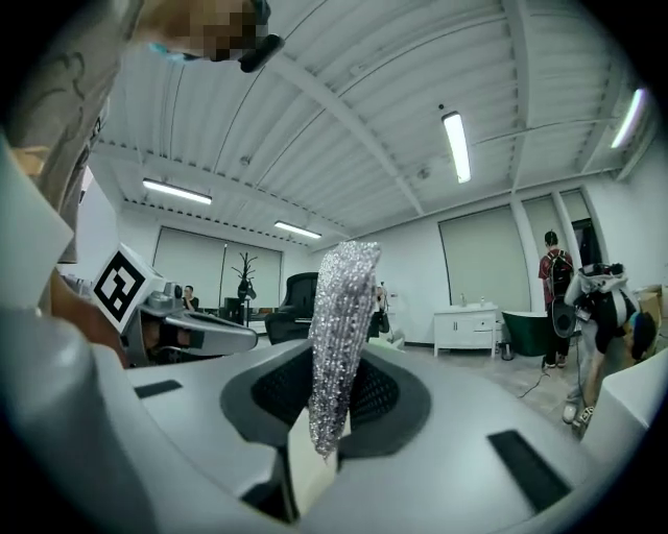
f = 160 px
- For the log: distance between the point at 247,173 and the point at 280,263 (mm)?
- 3152 millimeters.
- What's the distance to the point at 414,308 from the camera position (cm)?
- 300.8 centimeters.
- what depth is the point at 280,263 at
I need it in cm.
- 487.0 centimeters.
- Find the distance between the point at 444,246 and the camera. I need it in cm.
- 287.3 centimeters.
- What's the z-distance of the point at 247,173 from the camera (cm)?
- 206.9 centimeters.
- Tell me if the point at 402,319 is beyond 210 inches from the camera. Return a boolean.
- False
